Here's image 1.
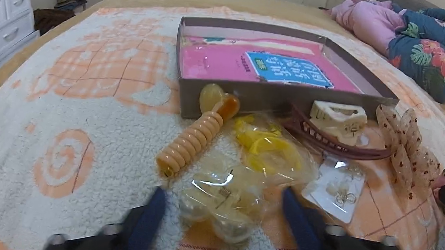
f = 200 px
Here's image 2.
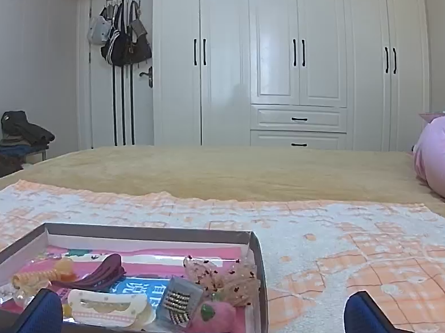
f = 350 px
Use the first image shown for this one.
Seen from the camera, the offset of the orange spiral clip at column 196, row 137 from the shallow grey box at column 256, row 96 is 5 cm left, 4 cm down and 3 cm back.
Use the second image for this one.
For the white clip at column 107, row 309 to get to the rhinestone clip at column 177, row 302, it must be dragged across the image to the right.
